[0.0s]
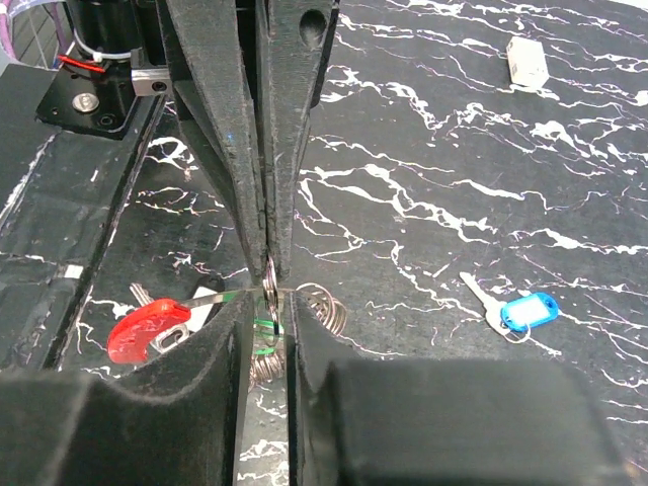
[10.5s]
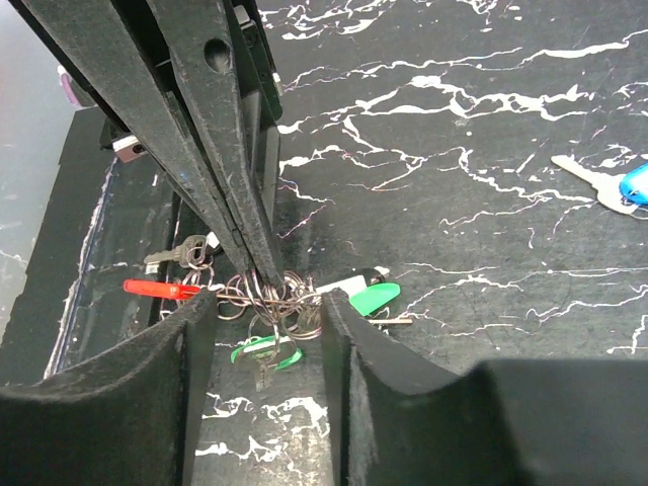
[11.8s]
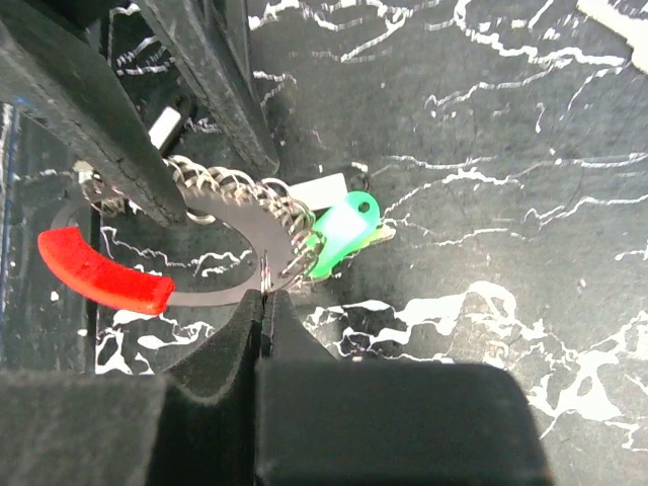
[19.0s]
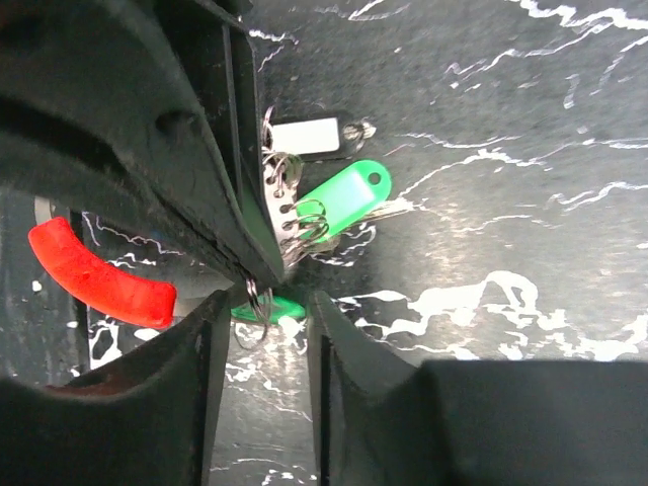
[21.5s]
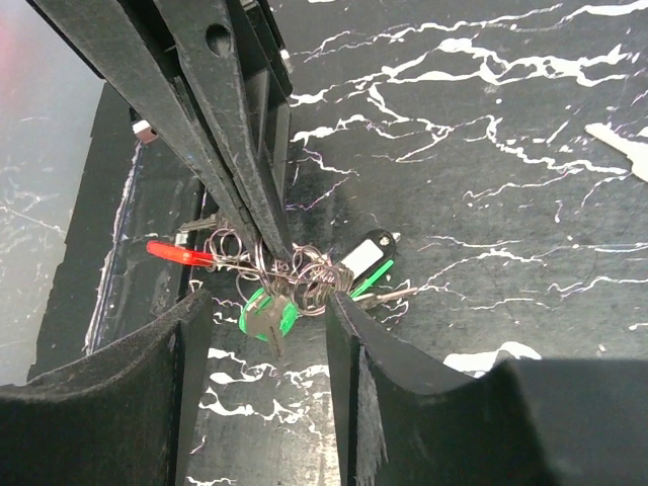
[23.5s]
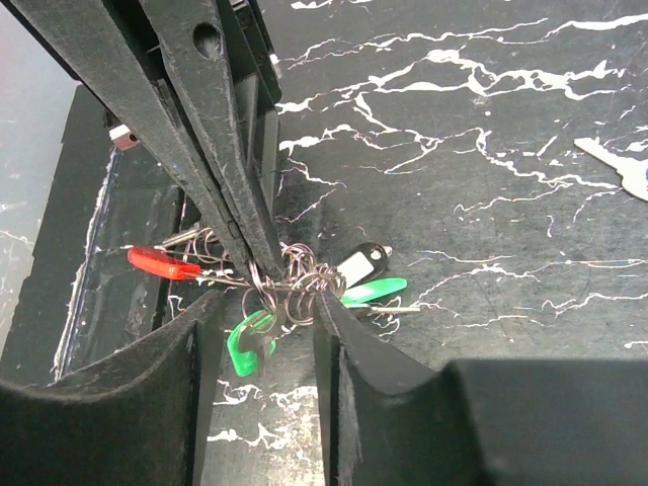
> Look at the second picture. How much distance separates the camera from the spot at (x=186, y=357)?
The depth is 100 mm.
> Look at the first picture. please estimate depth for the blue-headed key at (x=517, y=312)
Close to 327 mm.
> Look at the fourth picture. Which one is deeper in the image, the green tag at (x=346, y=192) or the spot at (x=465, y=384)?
Probably the green tag at (x=346, y=192).
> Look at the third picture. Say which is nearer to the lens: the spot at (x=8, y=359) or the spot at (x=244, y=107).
Closer: the spot at (x=244, y=107)
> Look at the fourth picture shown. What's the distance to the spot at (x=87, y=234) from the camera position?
220 mm from the camera.
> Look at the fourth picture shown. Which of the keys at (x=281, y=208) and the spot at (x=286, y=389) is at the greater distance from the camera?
Farther: the spot at (x=286, y=389)
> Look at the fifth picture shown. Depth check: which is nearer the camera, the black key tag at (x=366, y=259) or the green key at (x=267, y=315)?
It looks like the green key is nearer.
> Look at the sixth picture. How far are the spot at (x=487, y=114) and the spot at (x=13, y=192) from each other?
Around 379 mm, point to point.
